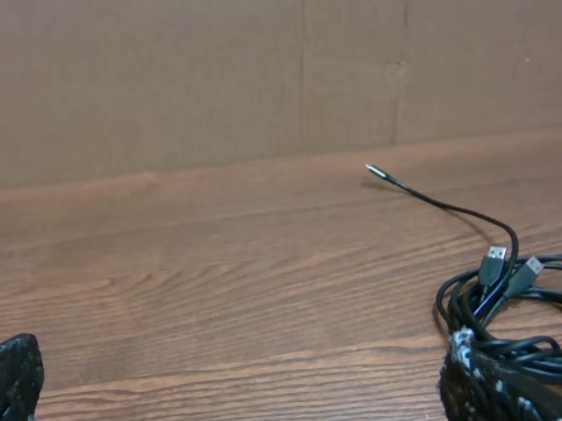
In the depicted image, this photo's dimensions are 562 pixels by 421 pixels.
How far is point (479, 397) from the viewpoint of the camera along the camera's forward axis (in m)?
0.08

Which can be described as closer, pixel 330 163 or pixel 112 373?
pixel 112 373

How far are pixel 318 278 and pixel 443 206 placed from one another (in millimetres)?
196

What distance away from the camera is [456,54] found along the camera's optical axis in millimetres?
619

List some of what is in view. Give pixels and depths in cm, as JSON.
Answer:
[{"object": "plain brown wall", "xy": [94, 75], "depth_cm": 53.2}]

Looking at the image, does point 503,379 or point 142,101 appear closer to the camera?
point 503,379

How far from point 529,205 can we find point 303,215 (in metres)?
0.26

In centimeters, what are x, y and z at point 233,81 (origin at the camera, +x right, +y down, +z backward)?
(-6.7, -18.0, -57.3)

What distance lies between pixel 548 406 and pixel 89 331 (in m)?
0.34

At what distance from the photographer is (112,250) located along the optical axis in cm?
42.7

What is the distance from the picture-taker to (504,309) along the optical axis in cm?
34.4

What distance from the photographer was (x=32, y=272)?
399mm

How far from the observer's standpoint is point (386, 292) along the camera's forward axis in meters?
0.36

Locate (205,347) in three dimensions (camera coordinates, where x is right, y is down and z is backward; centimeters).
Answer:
(-5.9, 10.6, -31.3)

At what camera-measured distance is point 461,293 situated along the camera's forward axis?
355mm

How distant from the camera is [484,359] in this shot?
0.277 ft

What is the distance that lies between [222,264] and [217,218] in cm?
9.2

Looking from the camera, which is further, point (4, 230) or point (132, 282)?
point (4, 230)
